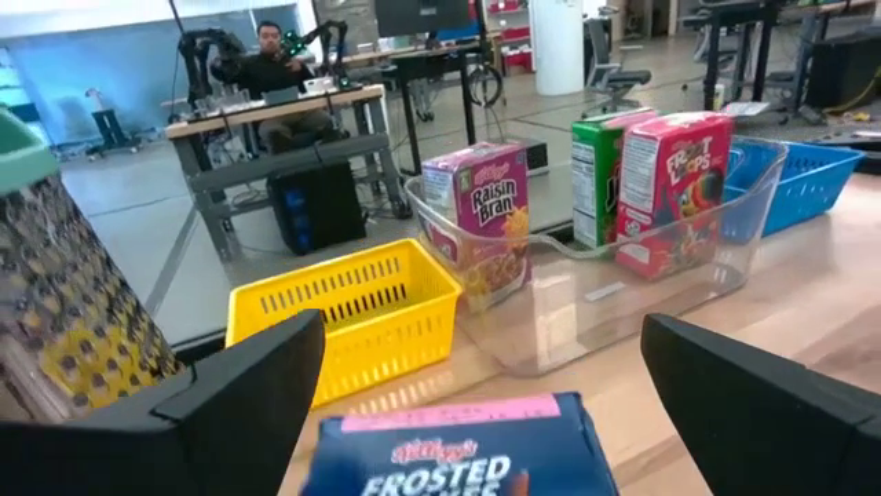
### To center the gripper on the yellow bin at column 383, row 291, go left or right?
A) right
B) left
B)

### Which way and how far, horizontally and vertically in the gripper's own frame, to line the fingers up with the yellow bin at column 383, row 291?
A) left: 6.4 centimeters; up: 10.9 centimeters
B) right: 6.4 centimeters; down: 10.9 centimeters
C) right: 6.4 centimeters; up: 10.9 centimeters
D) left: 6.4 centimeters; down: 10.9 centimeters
D)

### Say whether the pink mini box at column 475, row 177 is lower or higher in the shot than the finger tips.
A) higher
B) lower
A)

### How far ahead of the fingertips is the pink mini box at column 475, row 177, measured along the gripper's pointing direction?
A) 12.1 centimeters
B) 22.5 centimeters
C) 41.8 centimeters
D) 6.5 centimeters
B)

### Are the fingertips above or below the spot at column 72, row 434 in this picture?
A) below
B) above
B)

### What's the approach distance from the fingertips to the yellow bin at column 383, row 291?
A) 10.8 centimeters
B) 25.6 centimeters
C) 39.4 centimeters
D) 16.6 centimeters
B)

